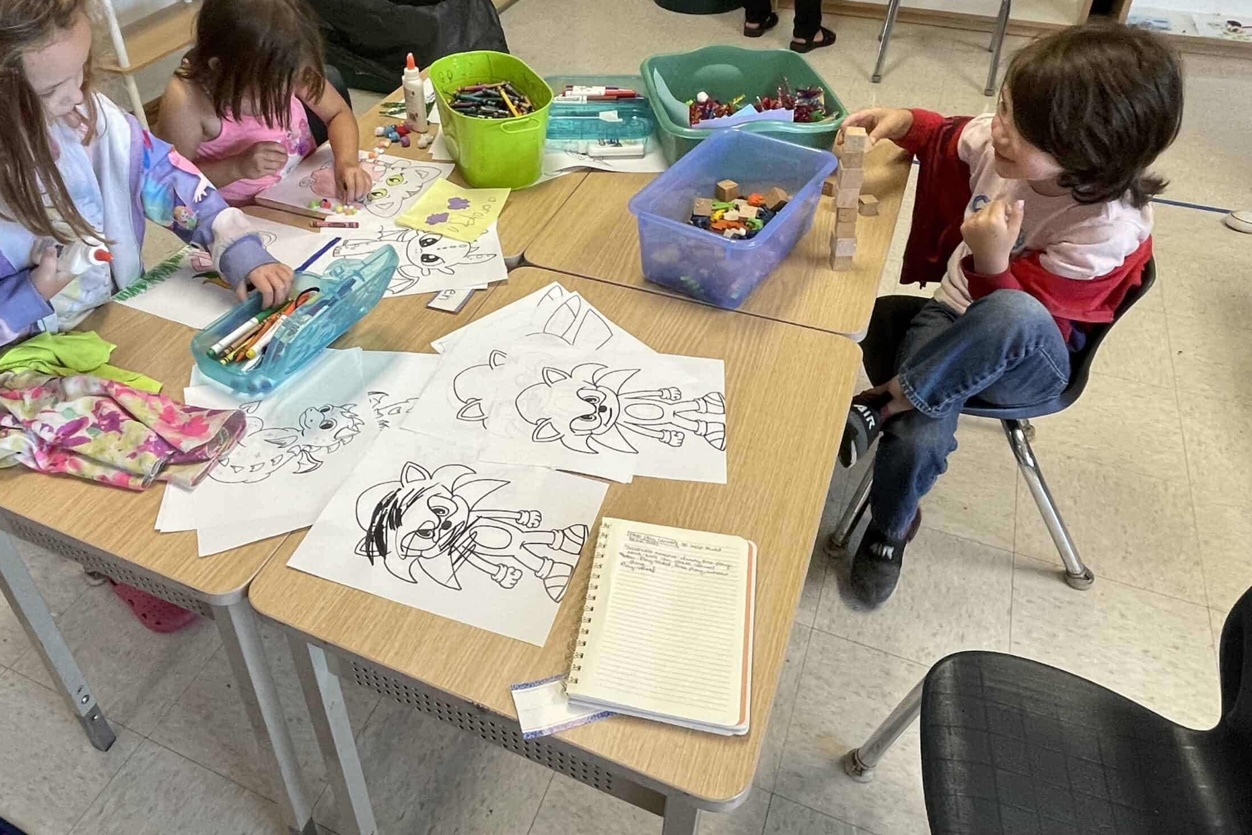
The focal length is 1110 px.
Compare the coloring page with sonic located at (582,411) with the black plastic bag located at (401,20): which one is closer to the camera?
The closer one is the coloring page with sonic.

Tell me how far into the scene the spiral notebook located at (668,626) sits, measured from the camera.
It's roughly 91.9 cm from the lens.

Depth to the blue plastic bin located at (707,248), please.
I'd say 123.5 cm.

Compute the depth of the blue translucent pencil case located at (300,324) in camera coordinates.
That's 117.8 cm.

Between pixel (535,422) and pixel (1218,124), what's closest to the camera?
Going with pixel (535,422).

